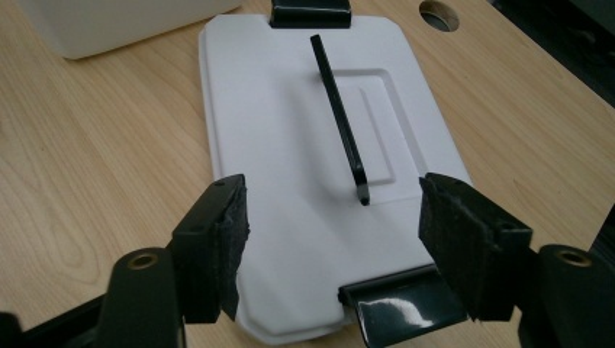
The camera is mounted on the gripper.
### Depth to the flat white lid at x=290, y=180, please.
19.8 centimeters.

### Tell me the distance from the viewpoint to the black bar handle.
19.4 centimeters.

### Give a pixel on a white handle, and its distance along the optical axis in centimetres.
Not in the image.

